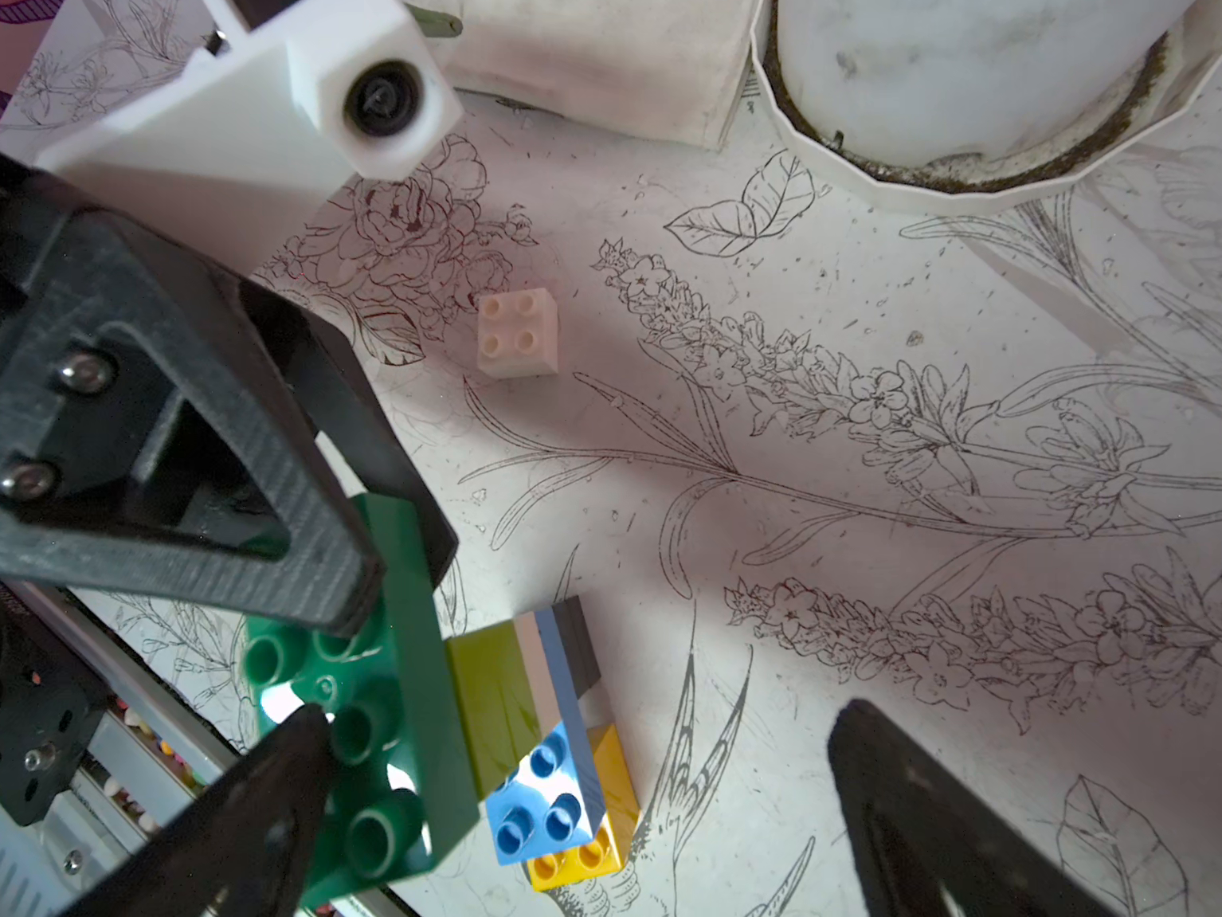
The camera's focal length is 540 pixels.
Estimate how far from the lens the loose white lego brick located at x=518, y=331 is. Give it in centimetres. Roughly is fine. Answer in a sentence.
Along the camera's viewing axis, the loose white lego brick located at x=518, y=331 is 24 cm out.
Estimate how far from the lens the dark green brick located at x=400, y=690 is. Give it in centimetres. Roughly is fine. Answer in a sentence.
Along the camera's viewing axis, the dark green brick located at x=400, y=690 is 10 cm out.
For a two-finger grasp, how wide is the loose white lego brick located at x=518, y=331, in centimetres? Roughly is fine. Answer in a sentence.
Side to side, the width of the loose white lego brick located at x=518, y=331 is about 4 cm.
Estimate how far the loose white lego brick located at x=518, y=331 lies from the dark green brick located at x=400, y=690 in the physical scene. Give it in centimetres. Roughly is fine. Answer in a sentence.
Going straight from the dark green brick located at x=400, y=690 to the loose white lego brick located at x=518, y=331 covers 16 cm.
